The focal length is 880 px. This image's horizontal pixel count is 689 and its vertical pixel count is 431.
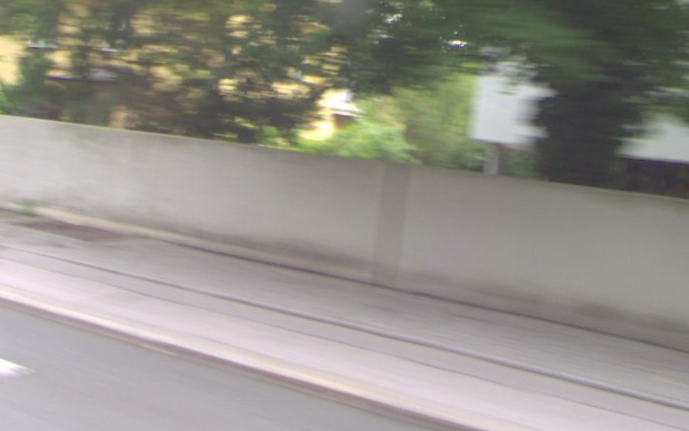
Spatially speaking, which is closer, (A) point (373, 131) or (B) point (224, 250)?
(B) point (224, 250)

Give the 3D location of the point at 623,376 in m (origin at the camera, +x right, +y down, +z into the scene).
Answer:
(2.33, 1.29, 7.61)

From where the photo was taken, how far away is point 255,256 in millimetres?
11411

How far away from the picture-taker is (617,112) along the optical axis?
431 inches

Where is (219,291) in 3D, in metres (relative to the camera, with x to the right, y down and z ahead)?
(-1.31, 0.75, 9.14)

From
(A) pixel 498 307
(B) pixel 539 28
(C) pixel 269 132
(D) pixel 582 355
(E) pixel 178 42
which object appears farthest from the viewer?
(C) pixel 269 132

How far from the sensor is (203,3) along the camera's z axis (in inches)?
590

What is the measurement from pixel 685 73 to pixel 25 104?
10212mm

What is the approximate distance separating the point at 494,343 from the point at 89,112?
838 centimetres

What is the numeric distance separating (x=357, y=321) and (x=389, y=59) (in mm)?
3672

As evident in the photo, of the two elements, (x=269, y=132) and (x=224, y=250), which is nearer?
(x=224, y=250)

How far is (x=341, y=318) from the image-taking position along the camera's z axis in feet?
27.5

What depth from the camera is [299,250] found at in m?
11.1

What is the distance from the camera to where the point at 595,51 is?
905 centimetres

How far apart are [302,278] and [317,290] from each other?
0.72 meters

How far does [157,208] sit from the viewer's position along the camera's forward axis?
39.8ft

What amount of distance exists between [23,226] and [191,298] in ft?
14.5

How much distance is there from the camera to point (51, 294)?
325 inches

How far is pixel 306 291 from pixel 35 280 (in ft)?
9.33

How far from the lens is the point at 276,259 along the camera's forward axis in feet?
36.9

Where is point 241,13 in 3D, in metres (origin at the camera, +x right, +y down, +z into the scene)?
(-2.16, -4.00, 17.83)

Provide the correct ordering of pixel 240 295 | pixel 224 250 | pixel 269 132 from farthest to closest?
pixel 269 132
pixel 224 250
pixel 240 295

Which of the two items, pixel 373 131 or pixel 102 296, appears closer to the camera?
pixel 102 296
